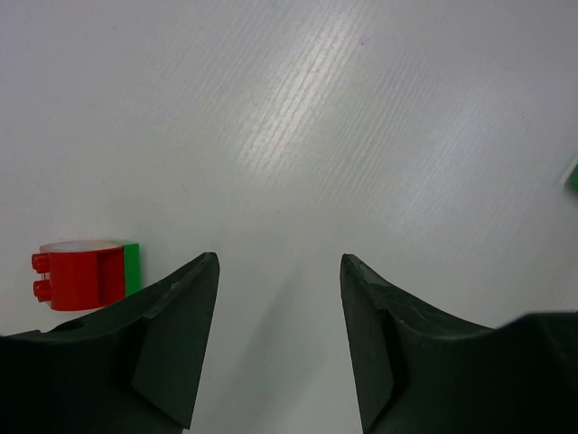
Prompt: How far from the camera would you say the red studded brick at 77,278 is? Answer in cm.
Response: 18.9 centimetres

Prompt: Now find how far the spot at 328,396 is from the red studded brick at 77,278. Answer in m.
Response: 0.191 metres

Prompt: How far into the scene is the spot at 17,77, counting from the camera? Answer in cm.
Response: 23.0 centimetres

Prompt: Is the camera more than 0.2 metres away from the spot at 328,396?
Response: Yes

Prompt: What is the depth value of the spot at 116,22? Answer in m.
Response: 0.235 metres

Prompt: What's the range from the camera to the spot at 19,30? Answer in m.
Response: 0.229 metres

